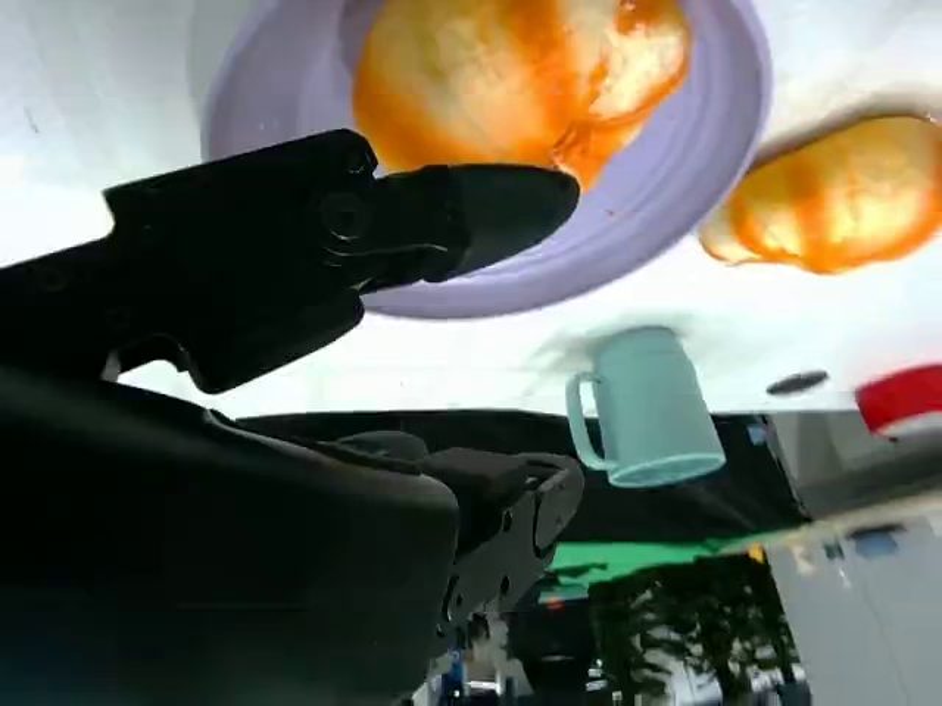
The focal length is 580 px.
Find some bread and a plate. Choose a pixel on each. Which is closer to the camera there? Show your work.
Bread: at (521, 81), depth ≈ 15.0 cm
Plate: at (283, 87), depth ≈ 18.3 cm
Comparison: 15.0 < 18.3
Closer to the camera: bread
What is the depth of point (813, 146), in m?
0.242
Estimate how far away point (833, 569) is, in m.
2.315
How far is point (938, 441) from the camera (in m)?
1.822
